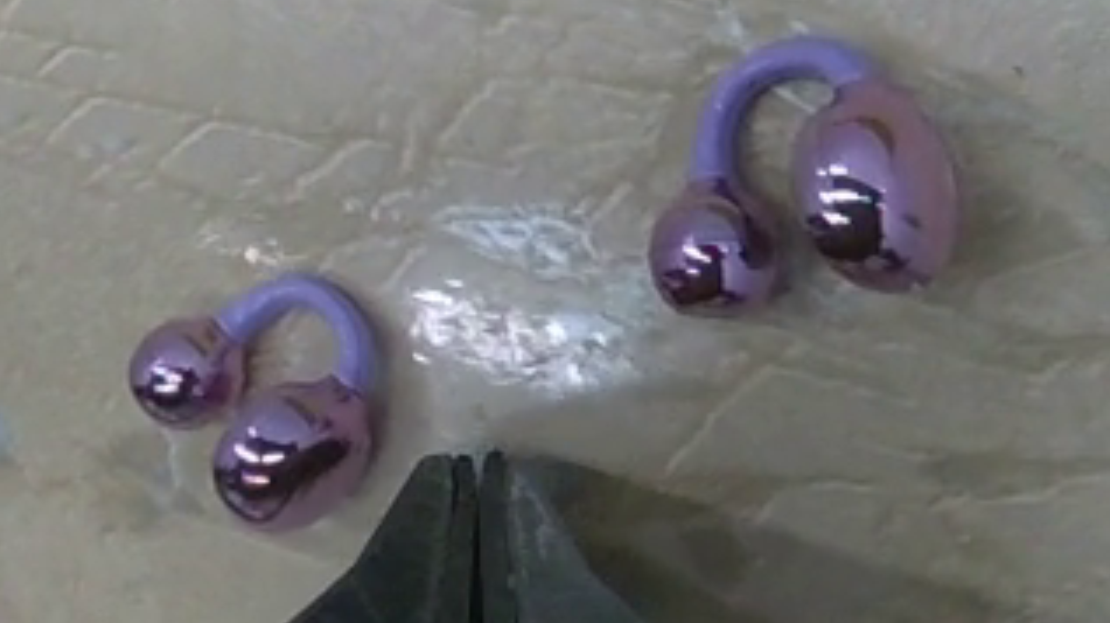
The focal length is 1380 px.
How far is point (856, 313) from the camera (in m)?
0.135
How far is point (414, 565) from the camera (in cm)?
10.8
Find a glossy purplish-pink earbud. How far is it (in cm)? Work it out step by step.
Position in the image: (292, 460)
Opposite edges: (213, 315), (360, 484)
Apparent span = sqrt((360 - 213)^2 + (484 - 315)^2) = 224 px
Physical span ≈ 2.6 cm
Depth = focal length * physical span / apparent span = 1380 * 2.6 / 224 = 16.0 cm
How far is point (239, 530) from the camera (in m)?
0.167
